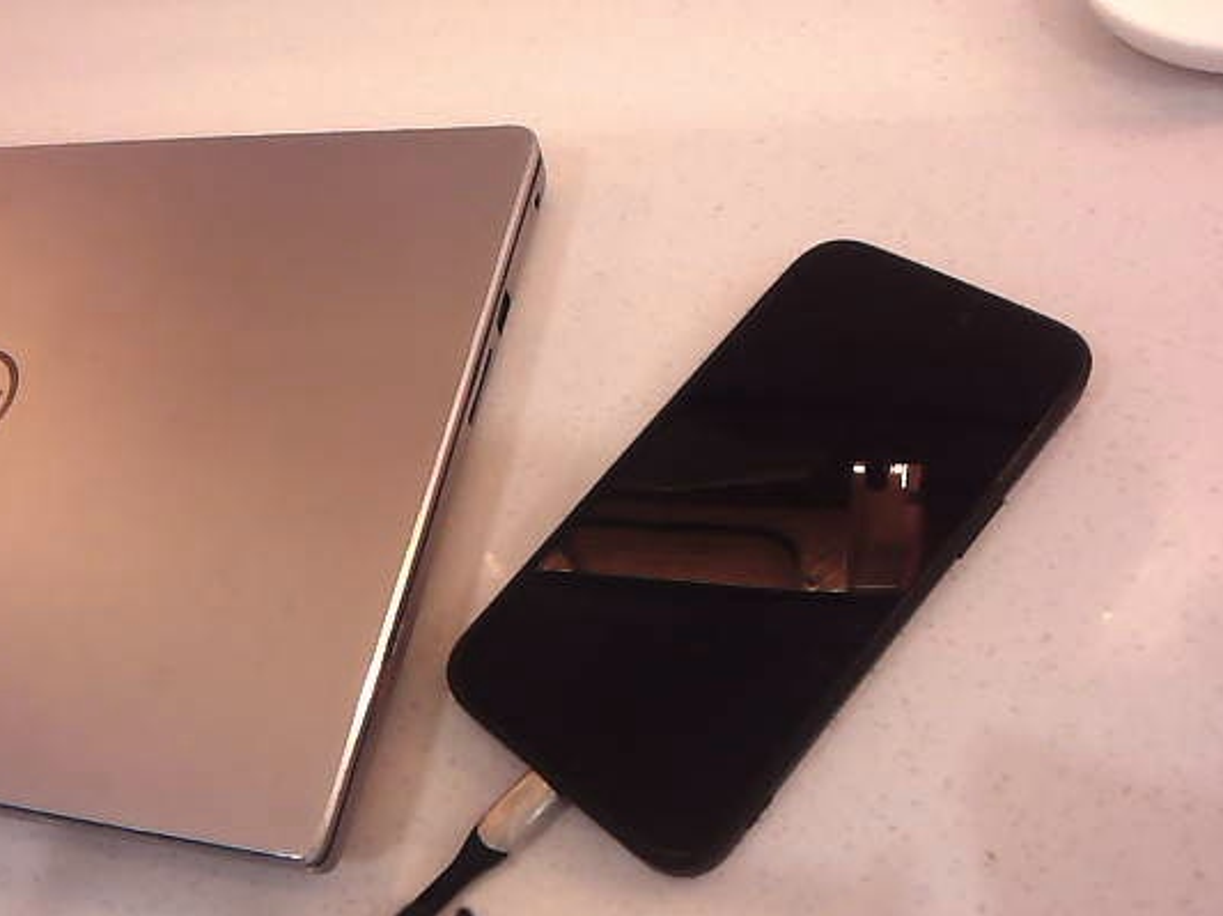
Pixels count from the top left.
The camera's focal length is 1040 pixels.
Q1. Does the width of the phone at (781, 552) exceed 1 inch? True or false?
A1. true

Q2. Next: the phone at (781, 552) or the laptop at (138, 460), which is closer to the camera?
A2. the phone

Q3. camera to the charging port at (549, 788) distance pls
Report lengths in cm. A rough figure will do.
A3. approx. 23 centimeters

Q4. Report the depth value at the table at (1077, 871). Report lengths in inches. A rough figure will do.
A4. approx. 8 inches

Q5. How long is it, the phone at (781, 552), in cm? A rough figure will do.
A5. approx. 16 centimeters

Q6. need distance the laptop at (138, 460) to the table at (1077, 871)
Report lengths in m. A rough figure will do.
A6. approx. 0.25 meters

